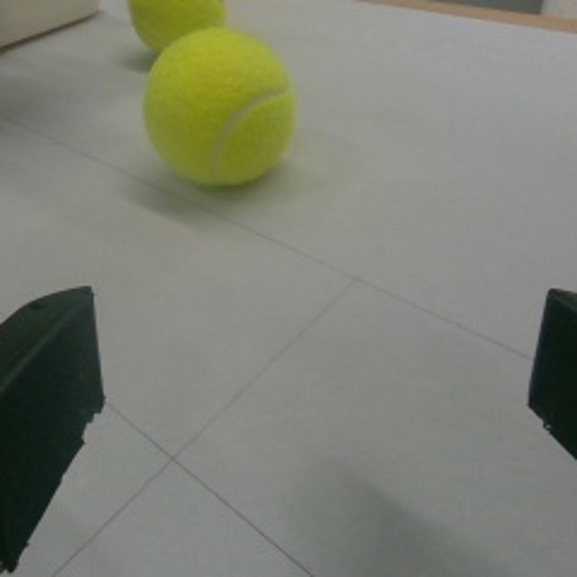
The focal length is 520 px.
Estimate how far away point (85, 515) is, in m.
0.135
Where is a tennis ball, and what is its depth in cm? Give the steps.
Pixel: (219, 104)
Edges: (145, 106), (294, 106)
Apparent size = 294 - 145 = 149 px
Physical size: about 6.2 cm
Distance = focal length * physical size / apparent size = 520 * 6.2 / 149 = 21.6 cm
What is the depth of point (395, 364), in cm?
16.5
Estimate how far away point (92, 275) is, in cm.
20.6
